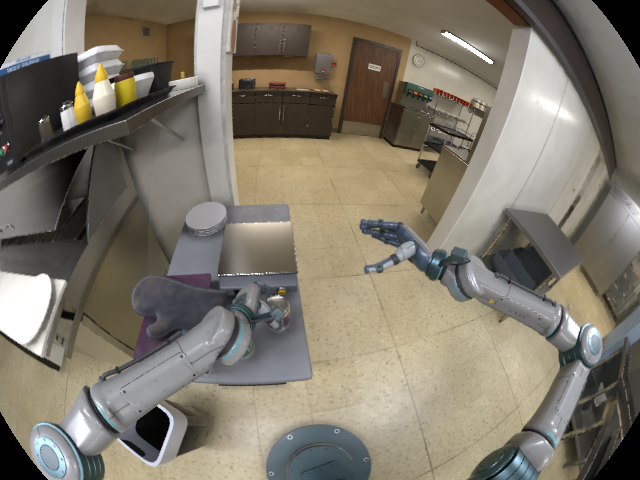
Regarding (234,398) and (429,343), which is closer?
(234,398)

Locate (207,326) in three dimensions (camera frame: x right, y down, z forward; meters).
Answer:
(-0.159, 0.122, 0.264)

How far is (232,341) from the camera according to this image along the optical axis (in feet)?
0.884

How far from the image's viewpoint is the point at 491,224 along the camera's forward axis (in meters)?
1.498

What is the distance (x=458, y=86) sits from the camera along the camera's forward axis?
11.654 ft

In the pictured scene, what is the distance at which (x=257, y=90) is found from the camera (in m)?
2.835

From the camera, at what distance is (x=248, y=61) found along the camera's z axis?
112.35 inches

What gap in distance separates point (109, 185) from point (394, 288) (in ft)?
6.058

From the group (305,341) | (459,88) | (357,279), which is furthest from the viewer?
(459,88)

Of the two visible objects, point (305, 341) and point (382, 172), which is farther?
point (382, 172)

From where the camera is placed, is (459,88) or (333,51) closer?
(333,51)

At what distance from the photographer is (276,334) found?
56.6cm

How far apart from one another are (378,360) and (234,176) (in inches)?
52.21

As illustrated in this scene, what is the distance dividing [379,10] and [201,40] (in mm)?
3068

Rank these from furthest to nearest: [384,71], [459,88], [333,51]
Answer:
[459,88]
[384,71]
[333,51]

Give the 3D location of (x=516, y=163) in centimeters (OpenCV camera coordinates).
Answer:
(140.6, -54.8, 104.8)

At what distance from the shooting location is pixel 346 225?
81.46 inches

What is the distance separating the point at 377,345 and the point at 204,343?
1.268 m

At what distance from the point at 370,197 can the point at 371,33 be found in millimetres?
3405

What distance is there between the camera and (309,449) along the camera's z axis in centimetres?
68.8

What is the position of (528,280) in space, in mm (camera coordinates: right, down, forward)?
(1998, 388, 1393)

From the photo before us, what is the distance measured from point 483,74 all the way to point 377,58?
2885 mm

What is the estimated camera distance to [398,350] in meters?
1.245
